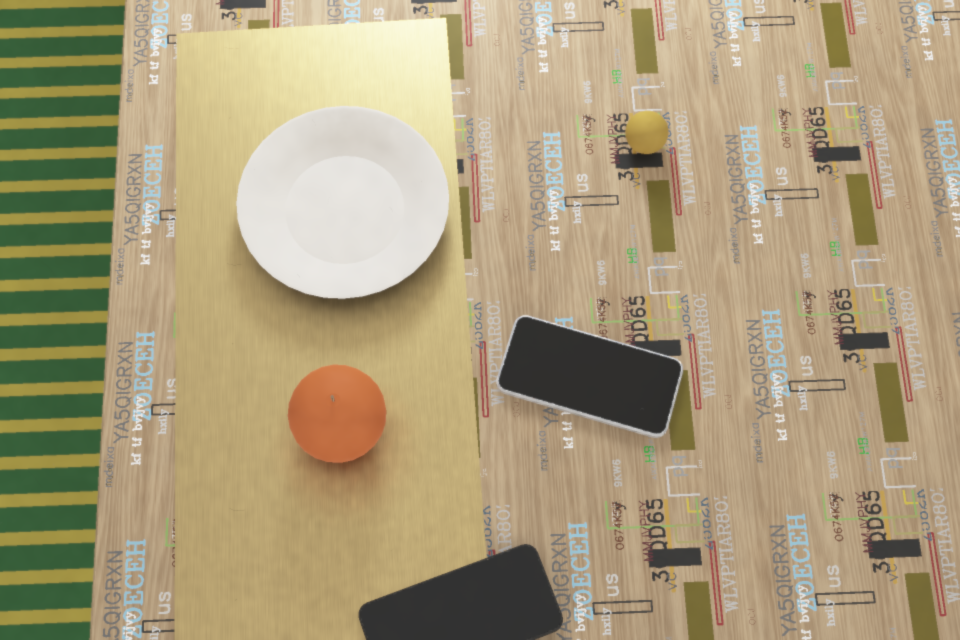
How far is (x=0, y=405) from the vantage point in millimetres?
2088

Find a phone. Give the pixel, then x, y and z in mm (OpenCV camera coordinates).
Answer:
[471, 603], at (-7, 233, 1139)

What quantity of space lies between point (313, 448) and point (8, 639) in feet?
3.433

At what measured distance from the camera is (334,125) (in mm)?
1282

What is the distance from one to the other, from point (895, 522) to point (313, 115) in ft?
2.066

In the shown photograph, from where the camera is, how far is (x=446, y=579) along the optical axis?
1.145 meters

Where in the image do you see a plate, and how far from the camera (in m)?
[342,202], 1.269 m

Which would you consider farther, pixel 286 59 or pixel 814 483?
pixel 286 59

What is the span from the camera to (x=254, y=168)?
1260 mm

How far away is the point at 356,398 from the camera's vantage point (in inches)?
44.56

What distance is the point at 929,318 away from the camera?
4.072 ft

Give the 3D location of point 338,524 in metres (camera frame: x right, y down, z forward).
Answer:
(-0.119, 0.173, 1.169)

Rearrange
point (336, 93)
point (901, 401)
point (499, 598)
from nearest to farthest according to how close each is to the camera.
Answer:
1. point (499, 598)
2. point (901, 401)
3. point (336, 93)

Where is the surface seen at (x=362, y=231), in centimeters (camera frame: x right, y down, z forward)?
(-10.7, -8.0, 125.9)

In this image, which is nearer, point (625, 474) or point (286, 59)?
point (625, 474)

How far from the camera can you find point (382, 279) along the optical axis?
122.6cm

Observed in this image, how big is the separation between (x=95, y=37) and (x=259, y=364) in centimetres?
128.8

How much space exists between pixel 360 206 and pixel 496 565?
0.352 m

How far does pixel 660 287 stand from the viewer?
49.17 inches
